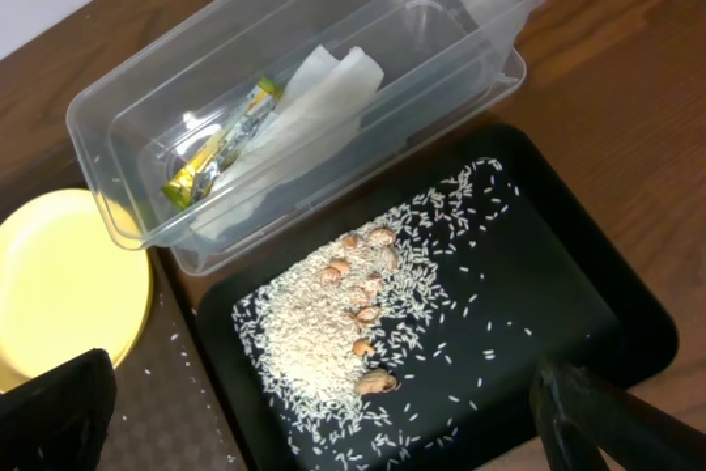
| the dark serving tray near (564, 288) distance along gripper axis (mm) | 184 |
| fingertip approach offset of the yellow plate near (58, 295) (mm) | 252 |
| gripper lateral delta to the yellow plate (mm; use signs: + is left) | 238 |
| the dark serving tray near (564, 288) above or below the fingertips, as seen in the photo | above |
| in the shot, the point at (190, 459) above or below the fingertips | below |
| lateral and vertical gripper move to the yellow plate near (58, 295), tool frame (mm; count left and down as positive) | 238, 139 |
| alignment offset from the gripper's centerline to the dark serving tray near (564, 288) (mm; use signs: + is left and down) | -173, 87 |
